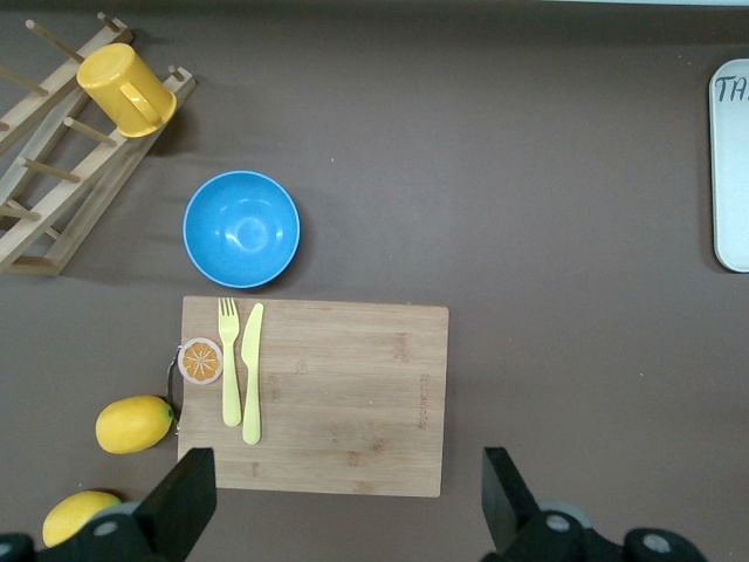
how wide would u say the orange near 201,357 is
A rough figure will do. I'd estimate 55 mm.
